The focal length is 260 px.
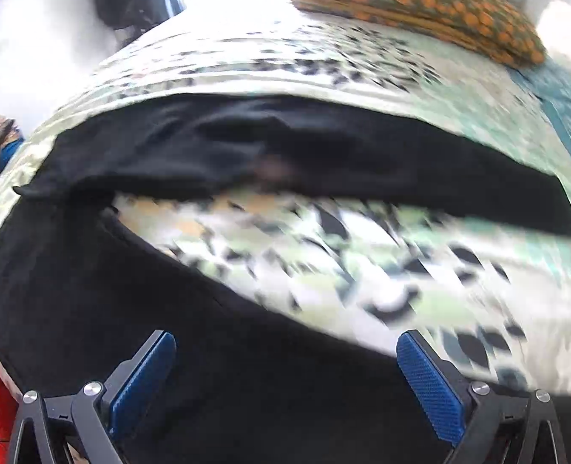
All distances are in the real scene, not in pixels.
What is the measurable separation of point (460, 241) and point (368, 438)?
176 millimetres

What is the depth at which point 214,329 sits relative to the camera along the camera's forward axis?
162 mm

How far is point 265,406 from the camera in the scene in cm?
13.6

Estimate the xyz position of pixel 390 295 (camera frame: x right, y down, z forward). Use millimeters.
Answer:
(75, 44, 171)

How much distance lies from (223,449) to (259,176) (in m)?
0.221

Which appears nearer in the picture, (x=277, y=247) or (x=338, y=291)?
(x=338, y=291)

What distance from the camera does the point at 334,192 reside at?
0.744 ft

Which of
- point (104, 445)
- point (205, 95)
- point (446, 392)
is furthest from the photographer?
point (205, 95)

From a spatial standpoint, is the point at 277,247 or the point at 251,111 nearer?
the point at 277,247

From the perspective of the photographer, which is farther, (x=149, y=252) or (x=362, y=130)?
(x=362, y=130)

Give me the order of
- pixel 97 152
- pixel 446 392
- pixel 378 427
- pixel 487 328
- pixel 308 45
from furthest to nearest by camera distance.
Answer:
pixel 308 45 > pixel 97 152 > pixel 487 328 > pixel 378 427 > pixel 446 392

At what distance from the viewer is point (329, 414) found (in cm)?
13.2

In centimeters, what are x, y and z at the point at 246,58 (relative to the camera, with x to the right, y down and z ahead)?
(-7.0, -32.3, 40.3)

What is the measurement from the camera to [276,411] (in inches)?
5.29

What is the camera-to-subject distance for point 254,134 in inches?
10.31

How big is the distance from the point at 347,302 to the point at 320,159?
0.463 ft

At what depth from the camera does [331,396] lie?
5.44 inches

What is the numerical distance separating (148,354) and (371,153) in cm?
25.3

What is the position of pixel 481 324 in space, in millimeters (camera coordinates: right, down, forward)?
(156, 69, 154)

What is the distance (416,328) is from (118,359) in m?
0.218

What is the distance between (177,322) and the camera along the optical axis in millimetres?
165

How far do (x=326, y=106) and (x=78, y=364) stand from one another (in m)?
0.368

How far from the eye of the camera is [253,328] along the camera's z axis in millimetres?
162
